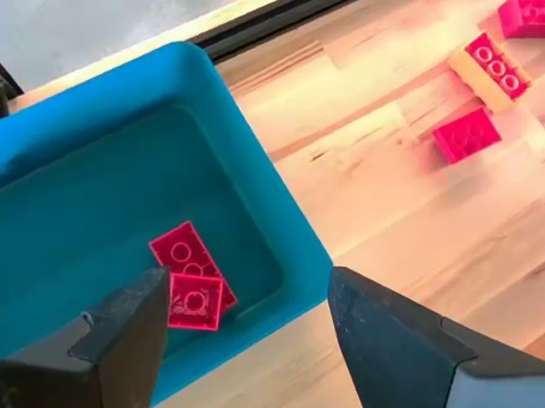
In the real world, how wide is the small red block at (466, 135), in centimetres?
3.1 cm

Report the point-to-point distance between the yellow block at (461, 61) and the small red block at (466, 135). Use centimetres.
7.2 cm

